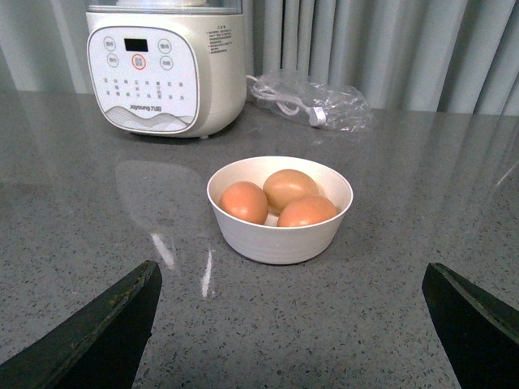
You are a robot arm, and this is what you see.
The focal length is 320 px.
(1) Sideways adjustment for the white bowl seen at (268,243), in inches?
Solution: 0.1 inches left.
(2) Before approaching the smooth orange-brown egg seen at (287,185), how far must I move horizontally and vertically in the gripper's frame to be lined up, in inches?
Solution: 0.6 inches right, 2.4 inches down.
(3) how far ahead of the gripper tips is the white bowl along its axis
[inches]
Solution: 4.2 inches.
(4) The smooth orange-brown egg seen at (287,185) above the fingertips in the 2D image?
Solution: Yes.
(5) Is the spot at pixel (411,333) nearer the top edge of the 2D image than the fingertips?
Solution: No.
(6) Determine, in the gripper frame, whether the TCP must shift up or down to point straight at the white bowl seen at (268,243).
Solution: Down.
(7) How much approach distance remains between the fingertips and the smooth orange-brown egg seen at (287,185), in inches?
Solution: 6.8 inches.
